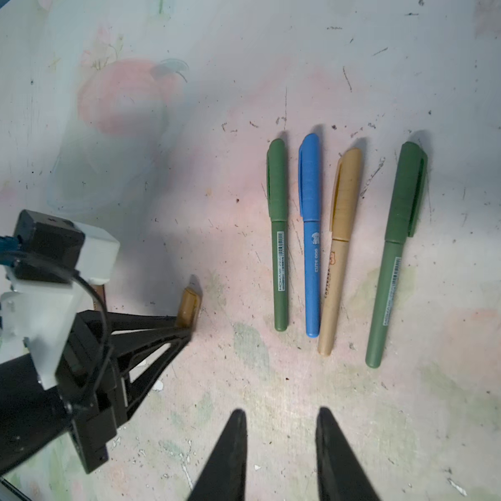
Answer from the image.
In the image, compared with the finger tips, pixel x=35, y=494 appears lower.
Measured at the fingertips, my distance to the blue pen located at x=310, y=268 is 12 cm.
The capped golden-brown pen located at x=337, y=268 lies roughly 12 cm from the fingertips.
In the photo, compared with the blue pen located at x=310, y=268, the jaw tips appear lower.
